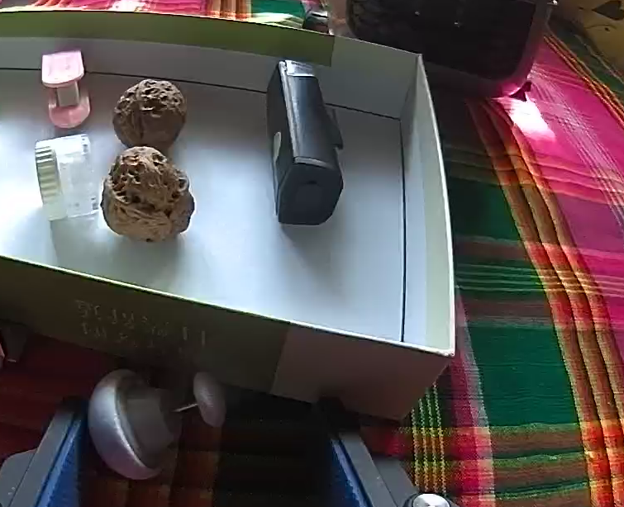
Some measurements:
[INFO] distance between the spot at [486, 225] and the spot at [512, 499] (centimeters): 10.7
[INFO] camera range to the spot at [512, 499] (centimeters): 12.2
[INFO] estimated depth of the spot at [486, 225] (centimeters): 19.5
